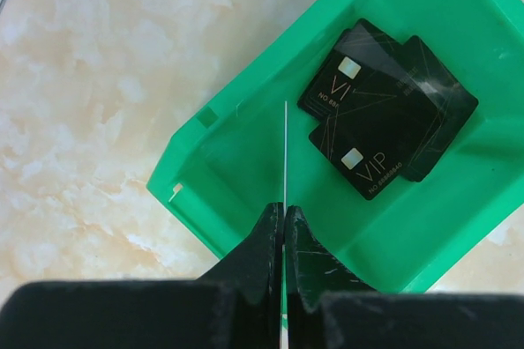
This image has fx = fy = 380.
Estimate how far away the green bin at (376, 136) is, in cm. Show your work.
Actual size ≈ 11.8 cm
Edges: (281, 35), (477, 242)
Size in the image = √((477 - 281)² + (242 - 35)²) = 285 px
Distance from the camera = focal length · actual size / size in the image = 380 · 11.8 / 285 = 15.7 cm
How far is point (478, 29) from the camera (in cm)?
16.9
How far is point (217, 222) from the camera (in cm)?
19.4
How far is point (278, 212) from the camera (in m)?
0.13
